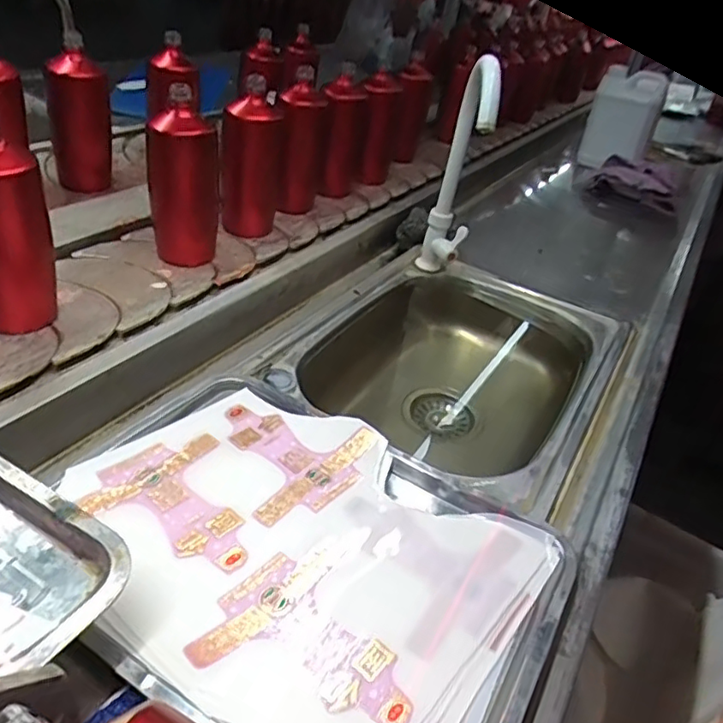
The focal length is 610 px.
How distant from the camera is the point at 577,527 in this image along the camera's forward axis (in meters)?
0.536

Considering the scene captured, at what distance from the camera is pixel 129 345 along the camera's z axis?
63.0 cm

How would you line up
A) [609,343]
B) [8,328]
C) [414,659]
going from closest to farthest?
[414,659]
[8,328]
[609,343]

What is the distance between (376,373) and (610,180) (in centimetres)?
90.5

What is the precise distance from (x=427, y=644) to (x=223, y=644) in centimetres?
13.8

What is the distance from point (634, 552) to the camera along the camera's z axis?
3.660 feet

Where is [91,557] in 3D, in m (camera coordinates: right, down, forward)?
(-0.171, 0.124, 0.386)

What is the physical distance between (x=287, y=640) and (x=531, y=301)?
0.653 m

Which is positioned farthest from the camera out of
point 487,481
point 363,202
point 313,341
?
point 363,202

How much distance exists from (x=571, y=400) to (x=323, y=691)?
455 millimetres

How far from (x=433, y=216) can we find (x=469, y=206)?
2.073ft

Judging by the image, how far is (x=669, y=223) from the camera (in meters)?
1.457

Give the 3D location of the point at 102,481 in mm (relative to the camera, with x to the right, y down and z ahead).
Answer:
(-211, 97, 498)

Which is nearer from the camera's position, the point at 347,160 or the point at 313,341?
the point at 313,341

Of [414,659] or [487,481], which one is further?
[487,481]

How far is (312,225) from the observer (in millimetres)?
959

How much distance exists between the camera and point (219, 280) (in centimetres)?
77.0

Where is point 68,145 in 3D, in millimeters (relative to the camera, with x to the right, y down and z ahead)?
(-446, -329, 931)

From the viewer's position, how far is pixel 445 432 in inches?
30.17

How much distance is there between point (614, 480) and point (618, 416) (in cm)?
13.2

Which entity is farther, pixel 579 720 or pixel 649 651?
pixel 649 651

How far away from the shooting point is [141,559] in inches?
17.22

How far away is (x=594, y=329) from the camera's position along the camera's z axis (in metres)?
0.878
